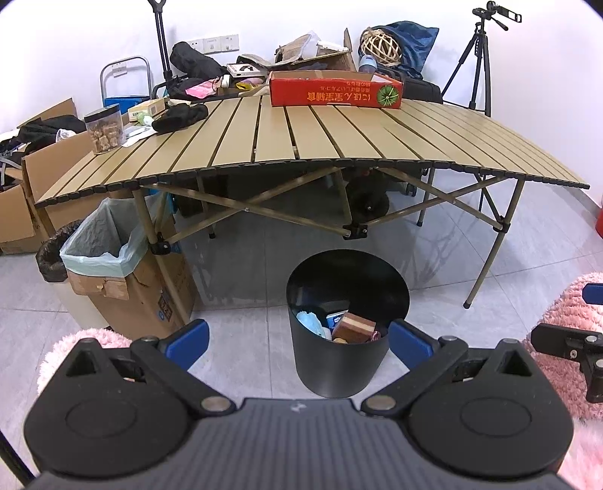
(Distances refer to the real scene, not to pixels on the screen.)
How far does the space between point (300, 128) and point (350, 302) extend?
1.344 feet

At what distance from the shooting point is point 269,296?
0.830 meters

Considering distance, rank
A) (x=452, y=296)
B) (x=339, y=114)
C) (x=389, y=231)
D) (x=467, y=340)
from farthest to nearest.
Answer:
(x=389, y=231)
(x=452, y=296)
(x=467, y=340)
(x=339, y=114)

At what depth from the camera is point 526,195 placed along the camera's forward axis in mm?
1341

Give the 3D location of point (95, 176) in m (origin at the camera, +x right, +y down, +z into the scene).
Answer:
(-0.347, -0.130, 0.375)

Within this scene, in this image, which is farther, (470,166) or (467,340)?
(467,340)

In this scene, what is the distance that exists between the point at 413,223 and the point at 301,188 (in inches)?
21.44

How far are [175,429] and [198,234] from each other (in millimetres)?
1093

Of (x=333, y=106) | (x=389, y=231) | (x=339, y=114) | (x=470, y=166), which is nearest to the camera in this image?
(x=470, y=166)

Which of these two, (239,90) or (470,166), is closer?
(470,166)

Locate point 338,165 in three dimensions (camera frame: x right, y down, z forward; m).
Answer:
(0.052, -0.117, 0.363)

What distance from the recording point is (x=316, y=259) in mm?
555

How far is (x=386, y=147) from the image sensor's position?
40.0 centimetres

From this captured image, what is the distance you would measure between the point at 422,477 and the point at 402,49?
1.417m

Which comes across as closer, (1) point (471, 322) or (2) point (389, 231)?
(1) point (471, 322)

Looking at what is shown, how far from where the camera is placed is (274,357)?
0.679 metres

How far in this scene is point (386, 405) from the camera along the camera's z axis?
5.9 cm

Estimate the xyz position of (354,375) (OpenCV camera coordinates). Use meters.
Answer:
(0.105, 0.238, 0.502)

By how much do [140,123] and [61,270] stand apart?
0.438m

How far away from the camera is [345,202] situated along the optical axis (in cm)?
58.4

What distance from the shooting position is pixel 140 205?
45.9cm

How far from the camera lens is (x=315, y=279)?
23.22 inches

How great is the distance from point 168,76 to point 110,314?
94.5 cm
